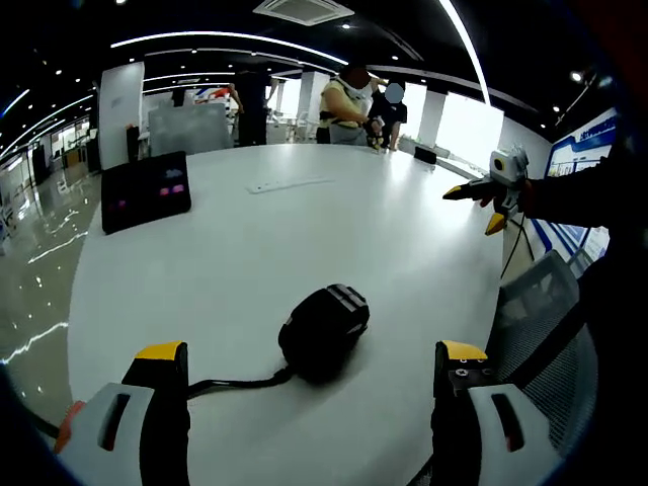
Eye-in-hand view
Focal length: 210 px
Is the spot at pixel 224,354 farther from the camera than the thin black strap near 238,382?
Yes.
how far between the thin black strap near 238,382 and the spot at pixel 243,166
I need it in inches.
Approximately 29 in.
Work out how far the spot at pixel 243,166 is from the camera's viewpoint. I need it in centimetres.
Approximately 73 cm.
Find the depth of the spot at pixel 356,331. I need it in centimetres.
Approximately 19 cm.
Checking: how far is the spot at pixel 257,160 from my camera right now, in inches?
Approximately 32 in.
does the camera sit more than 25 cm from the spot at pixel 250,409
No.
